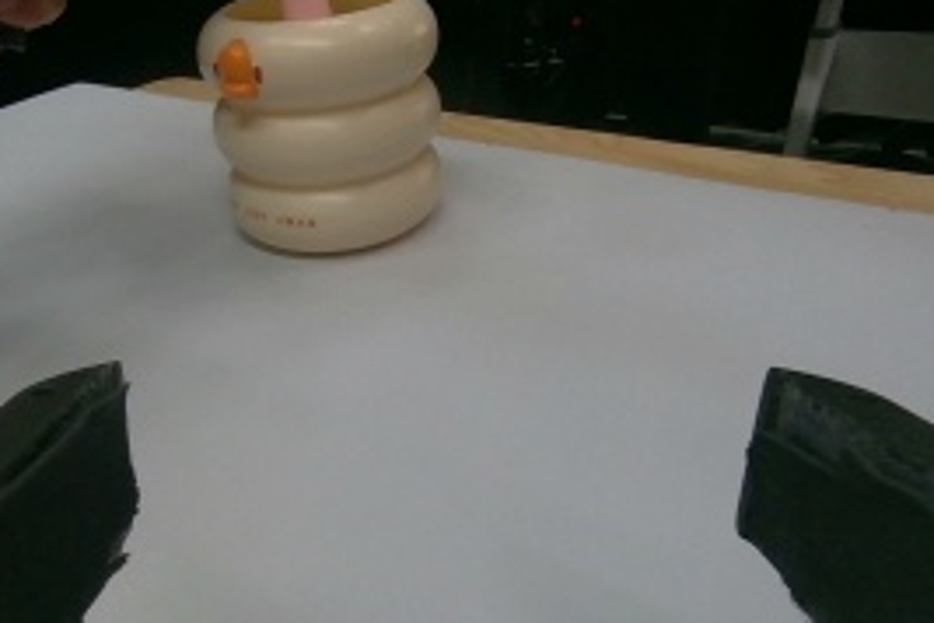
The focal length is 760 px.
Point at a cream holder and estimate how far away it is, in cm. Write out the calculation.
Position in the image: (327, 110)
Endpoints: (315, 23), (326, 250)
Size in pixels = sqrt((326 - 315)^2 + (250 - 23)^2) = 227 px
Real size ≈ 9.1 cm
Depth = focal length * real size / size in pixels = 760 * 9.1 / 227 = 30.5 cm
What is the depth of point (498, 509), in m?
0.210
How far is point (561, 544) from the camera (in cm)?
19.9
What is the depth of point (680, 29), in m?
1.627
